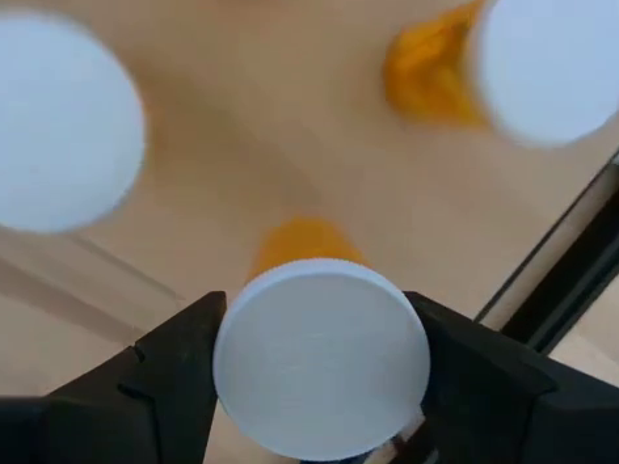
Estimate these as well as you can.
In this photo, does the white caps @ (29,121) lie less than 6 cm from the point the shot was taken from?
no
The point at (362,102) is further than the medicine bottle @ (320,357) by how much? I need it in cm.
roughly 8.2 cm
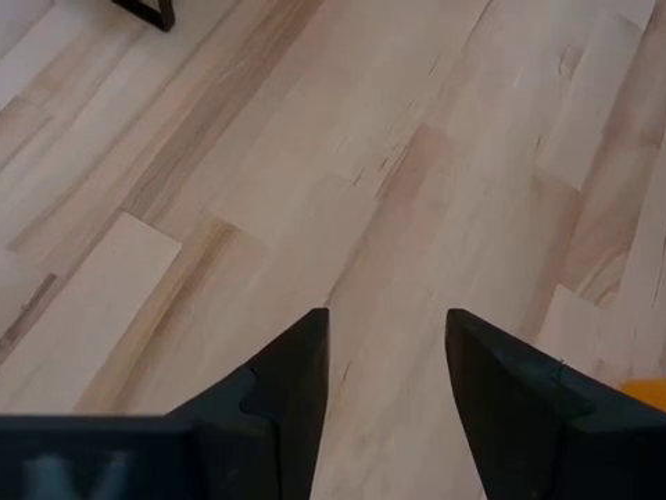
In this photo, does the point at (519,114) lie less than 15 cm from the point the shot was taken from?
no
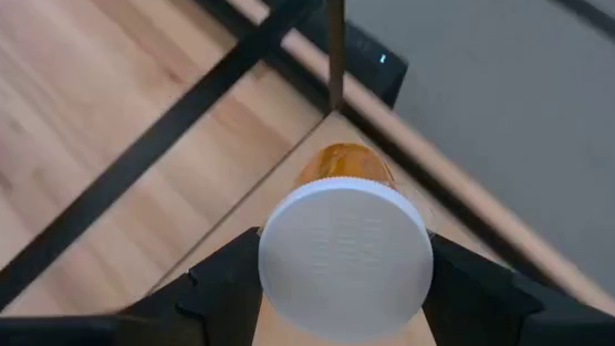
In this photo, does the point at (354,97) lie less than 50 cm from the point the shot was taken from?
yes
